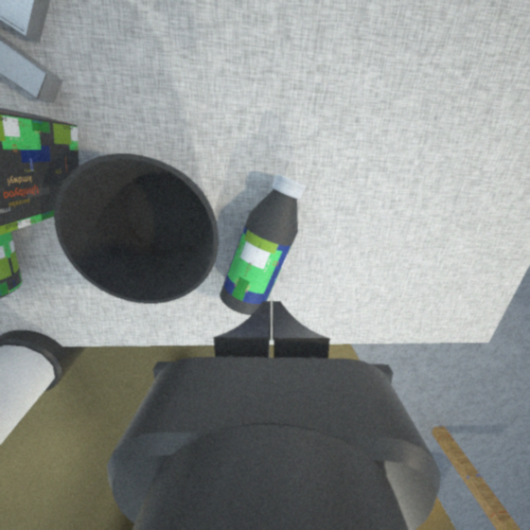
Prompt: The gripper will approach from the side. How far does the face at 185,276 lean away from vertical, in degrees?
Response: 11°.

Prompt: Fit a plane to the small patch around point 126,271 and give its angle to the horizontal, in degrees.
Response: 79°.

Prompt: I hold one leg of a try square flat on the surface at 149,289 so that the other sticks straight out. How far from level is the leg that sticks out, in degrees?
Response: 9°.

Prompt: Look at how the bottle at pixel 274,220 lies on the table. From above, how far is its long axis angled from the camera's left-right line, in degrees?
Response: 69°.

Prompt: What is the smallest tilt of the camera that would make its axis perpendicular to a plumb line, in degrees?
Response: 66°.

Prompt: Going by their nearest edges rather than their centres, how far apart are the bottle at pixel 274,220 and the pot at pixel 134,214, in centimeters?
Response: 3 cm.

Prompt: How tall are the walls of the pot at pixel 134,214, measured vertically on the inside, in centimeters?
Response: 8 cm.

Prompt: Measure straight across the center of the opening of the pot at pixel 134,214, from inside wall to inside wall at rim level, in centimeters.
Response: 11 cm.

